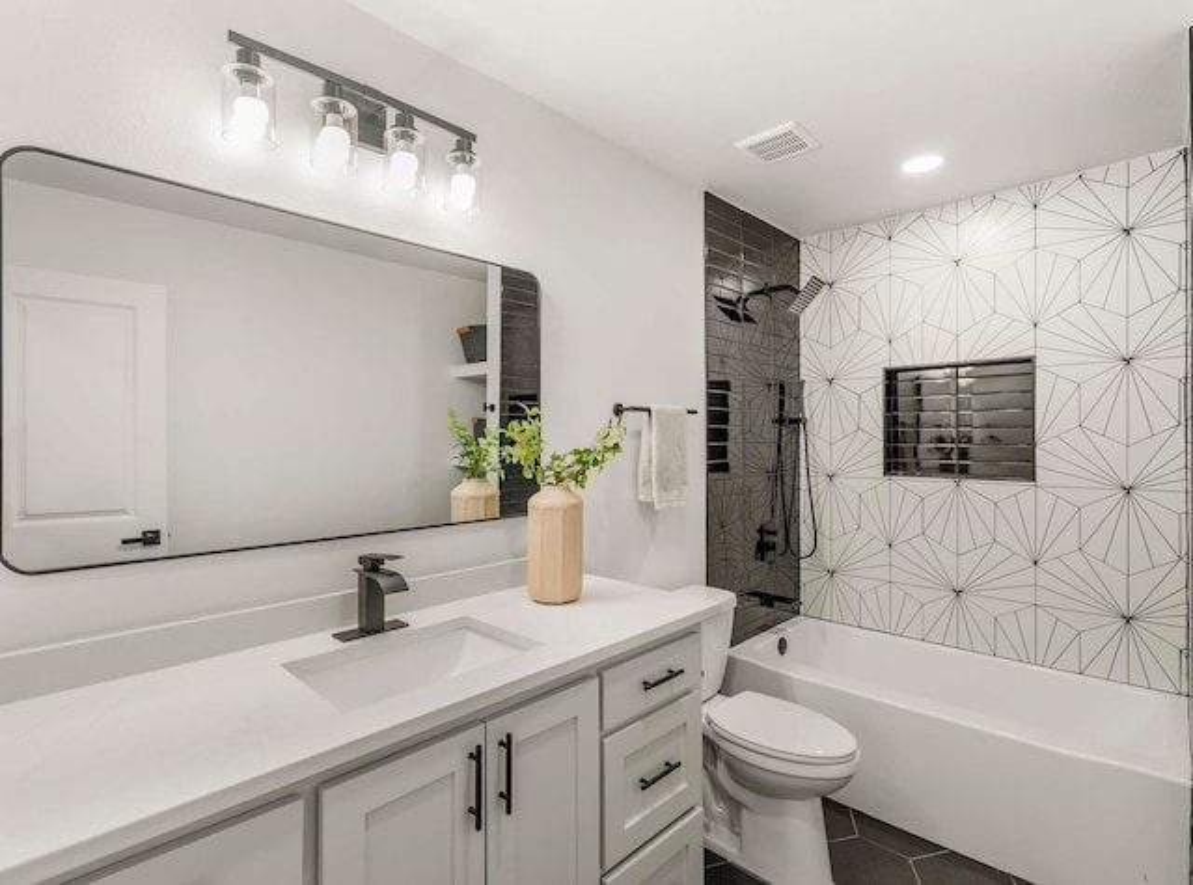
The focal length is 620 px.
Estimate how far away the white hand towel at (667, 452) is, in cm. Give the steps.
Edge pixels: (664, 405), (661, 510)
Real size ≈ 39.8 cm
Size in pixels = sqrt((664 - 661)^2 + (510 - 405)^2) = 105 px
Depth = focal length * real size / size in pixels = 620 * 39.8 / 105 = 235.0 cm
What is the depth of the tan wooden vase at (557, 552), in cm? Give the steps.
Edge pixels: (554, 485), (554, 605)
Real size ≈ 32.8 cm
Size in pixels = 605 - 485 = 120 px
Depth = focal length * real size / size in pixels = 620 * 32.8 / 120 = 169.5 cm
